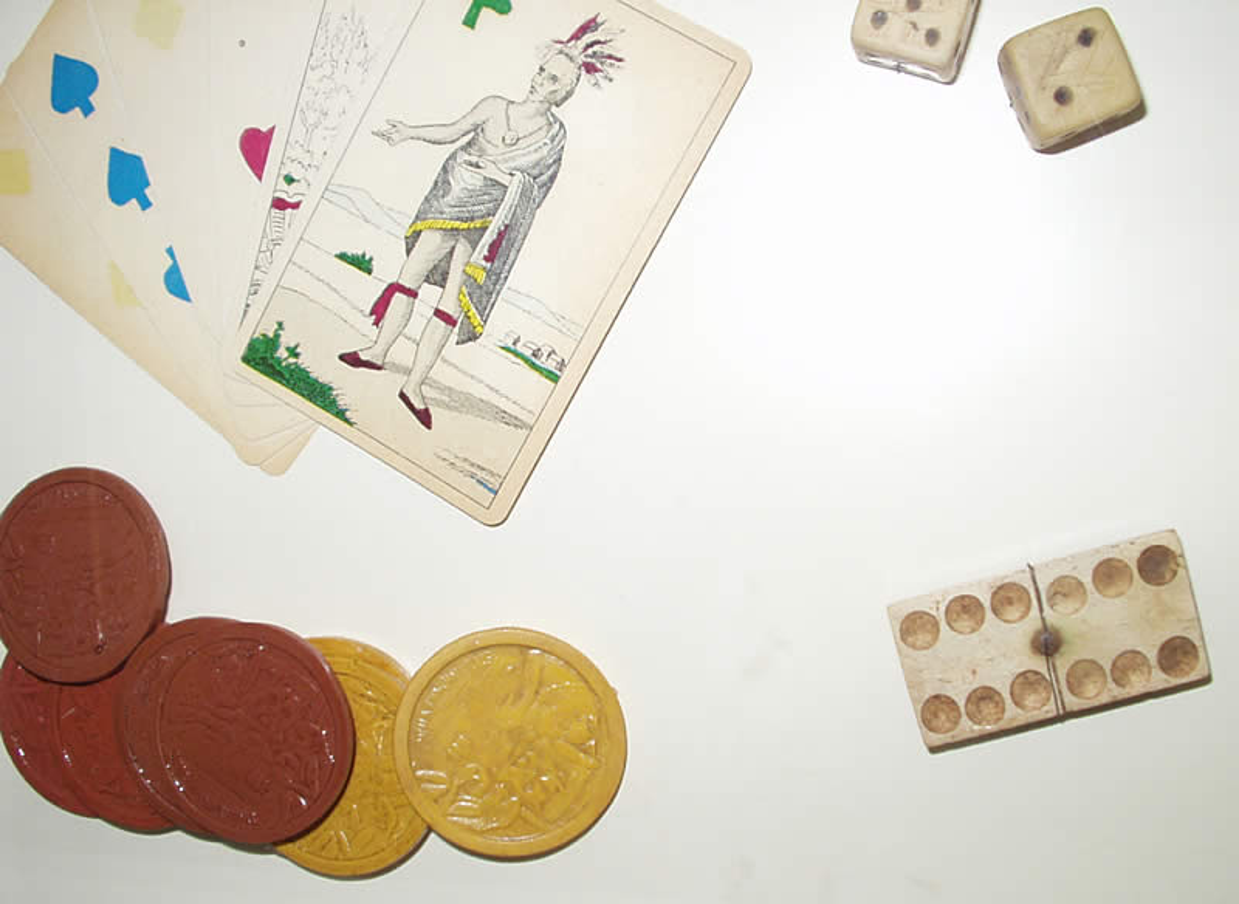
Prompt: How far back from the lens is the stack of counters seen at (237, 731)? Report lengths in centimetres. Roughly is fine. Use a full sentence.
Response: The z-distance from the camera to the stack of counters seen at (237, 731) is 22 centimeters.

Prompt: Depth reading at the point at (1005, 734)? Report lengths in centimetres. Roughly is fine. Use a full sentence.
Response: The photo places the point at (1005, 734) at a depth of 22 centimeters.

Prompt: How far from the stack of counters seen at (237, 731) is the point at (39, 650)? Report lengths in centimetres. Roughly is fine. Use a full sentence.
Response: In the real scene, the point at (39, 650) and the stack of counters seen at (237, 731) are separated by 4 centimeters, point to point.

